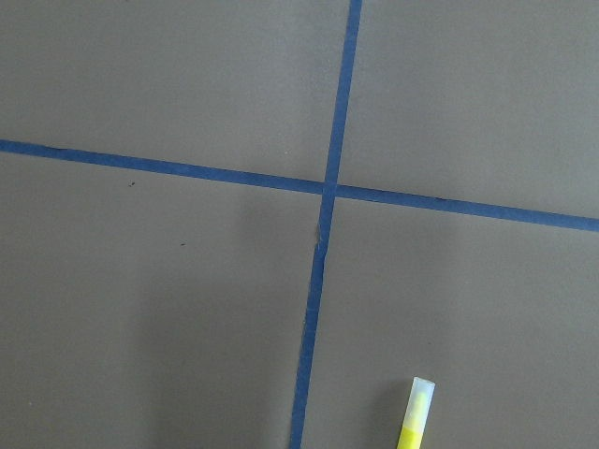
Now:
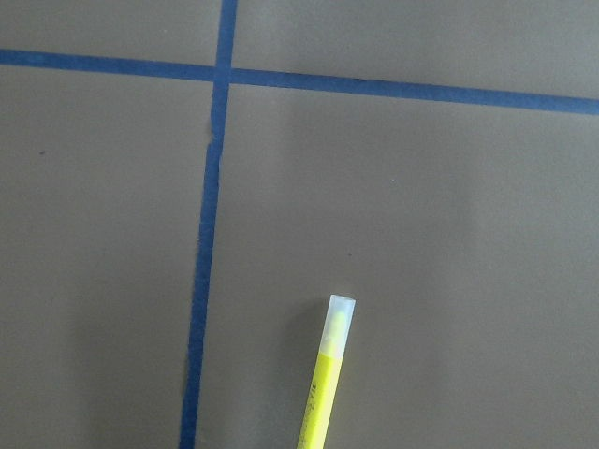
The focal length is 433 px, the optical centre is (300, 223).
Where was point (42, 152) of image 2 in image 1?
[182, 244]
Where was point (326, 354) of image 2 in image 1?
[409, 428]
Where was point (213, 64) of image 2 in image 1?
[323, 180]
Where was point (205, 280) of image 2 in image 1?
[308, 357]
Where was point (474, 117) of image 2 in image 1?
[534, 233]
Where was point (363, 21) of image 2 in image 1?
[444, 152]
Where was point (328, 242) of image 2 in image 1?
[412, 331]
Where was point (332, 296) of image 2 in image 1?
[415, 379]
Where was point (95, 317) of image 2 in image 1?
[216, 384]
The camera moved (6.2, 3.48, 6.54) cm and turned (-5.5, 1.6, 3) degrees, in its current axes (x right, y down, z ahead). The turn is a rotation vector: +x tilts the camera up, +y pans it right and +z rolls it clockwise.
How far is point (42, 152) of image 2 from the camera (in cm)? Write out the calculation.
Match in image 1: (182, 244)
Lens distortion: small
With the camera's turn undone = (182, 244) rotated by (5.5, -1.6, -3) degrees = (169, 209)
Parallax in x = 169 - 42 = 127 px
Pixels from centre = 169 - 300 = -131 px
Depth = (focal length * move right - pixels from centre * move ahead) / parallax = (433 * 6.2 - (-131) * 6.54) / 127 = (2684.6 - (-856.74)) / 127 = 3541.34 / 127 = 27.9 cm
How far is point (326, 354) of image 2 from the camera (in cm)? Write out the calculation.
Match in image 1: (409, 428)
Lens distortion: small
With the camera's turn undone = (409, 428) rotated by (5.5, -1.6, -3) degrees = (401, 373)
Parallax in x = 401 - 326 = 75 px
Pixels from centre = 401 - 300 = 101 px
Depth = (focal length * move right - pixels from centre * move ahead) / parallax = (433 * 6.2 - 101 * 6.54) / 75 = (2684.6 - 660.54) / 75 = 2024.06 / 75 = 27.0 cm
